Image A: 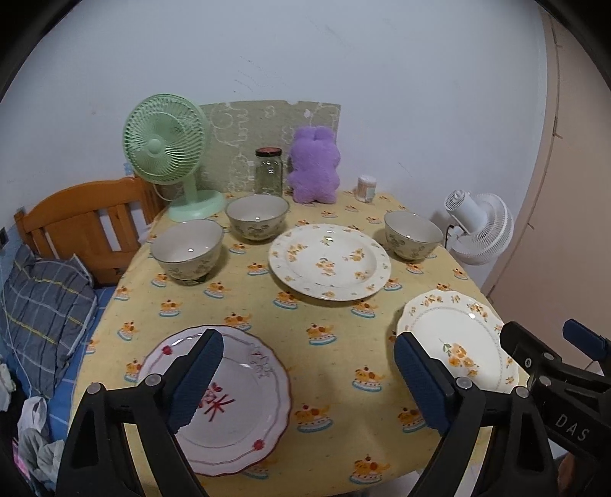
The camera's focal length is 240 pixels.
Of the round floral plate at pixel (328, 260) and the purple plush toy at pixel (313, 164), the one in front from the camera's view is the round floral plate.
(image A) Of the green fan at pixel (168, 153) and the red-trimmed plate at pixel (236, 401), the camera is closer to the red-trimmed plate.
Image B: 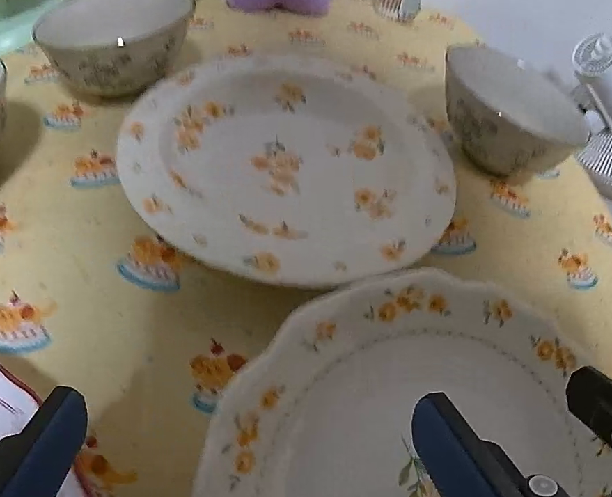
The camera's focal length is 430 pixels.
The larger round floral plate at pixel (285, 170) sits 27.4 centimetres from the camera.
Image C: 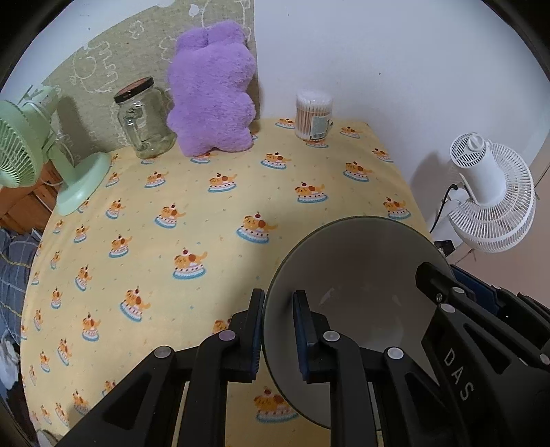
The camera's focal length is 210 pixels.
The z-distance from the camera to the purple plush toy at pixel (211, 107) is 23.0 centimetres.
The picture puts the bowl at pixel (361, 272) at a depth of 14.0 centimetres.
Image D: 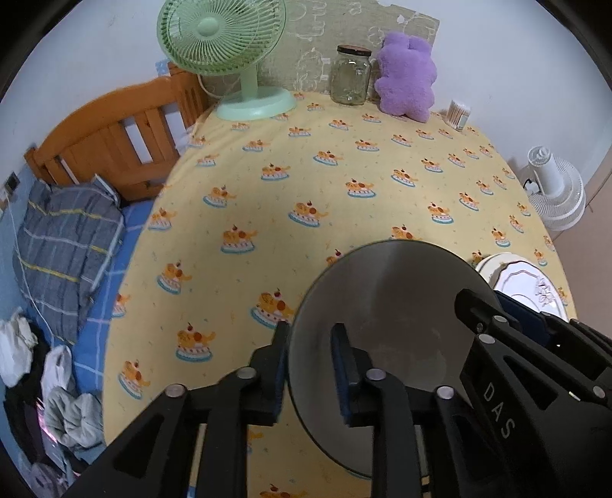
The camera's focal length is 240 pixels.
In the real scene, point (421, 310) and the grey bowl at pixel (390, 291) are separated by 2.6 centimetres, point to point.
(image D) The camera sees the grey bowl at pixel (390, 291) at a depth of 13.9 centimetres.
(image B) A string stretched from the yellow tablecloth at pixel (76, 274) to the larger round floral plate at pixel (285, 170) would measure 14.4 centimetres.
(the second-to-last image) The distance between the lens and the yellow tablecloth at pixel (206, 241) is 22.3 centimetres.
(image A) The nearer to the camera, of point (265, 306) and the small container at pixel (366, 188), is point (265, 306).
